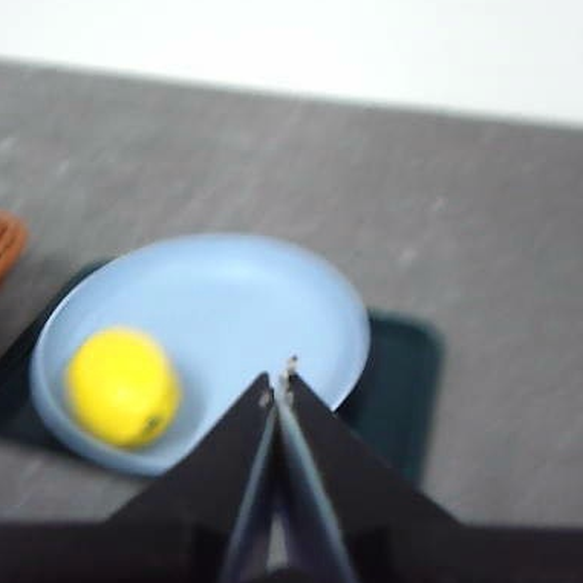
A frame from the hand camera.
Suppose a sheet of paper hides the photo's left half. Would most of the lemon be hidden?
Yes.
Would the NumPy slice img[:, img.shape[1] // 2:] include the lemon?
No.
